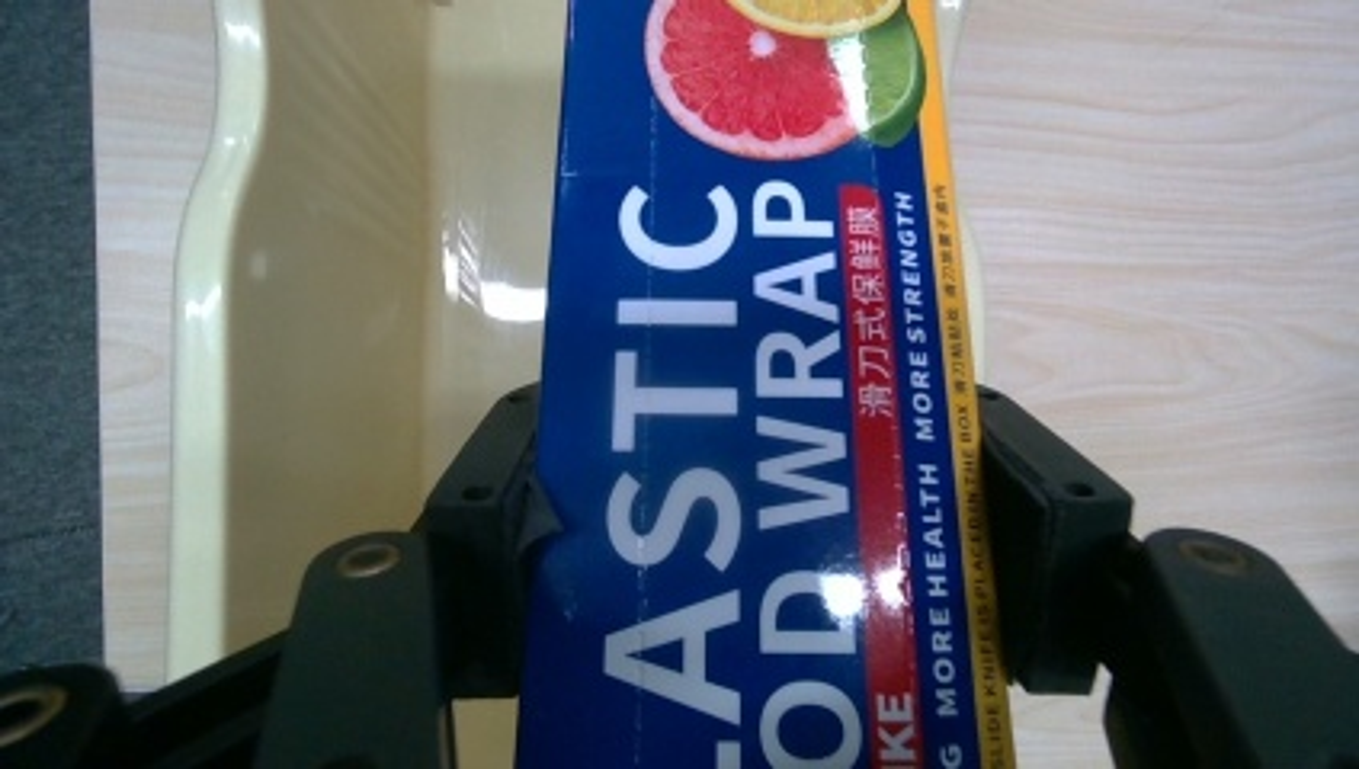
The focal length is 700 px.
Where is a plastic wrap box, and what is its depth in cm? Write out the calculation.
Position in the image: (745, 418)
Edges: (543, 384), (975, 384)
Apparent size = 975 − 543 = 432 px
True size ≈ 5.4 cm
Depth = focal length × true size ÷ apparent size = 700 × 5.4 ÷ 432 = 8.8 cm
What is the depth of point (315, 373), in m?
0.178
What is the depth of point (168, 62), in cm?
27.6
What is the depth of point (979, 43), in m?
0.330
